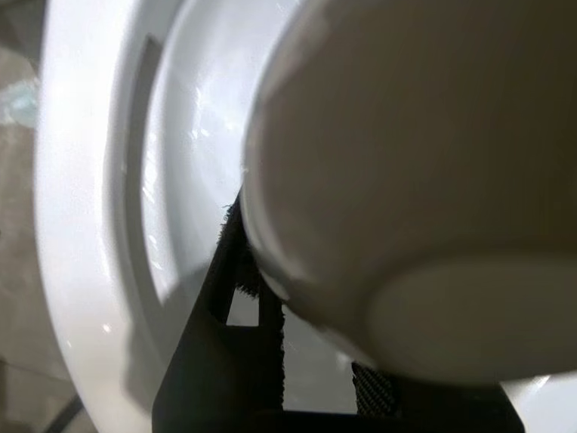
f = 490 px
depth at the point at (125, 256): 0.287 m
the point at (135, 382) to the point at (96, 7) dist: 0.209 m
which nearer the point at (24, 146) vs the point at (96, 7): The point at (96, 7)
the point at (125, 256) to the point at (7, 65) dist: 0.565 m
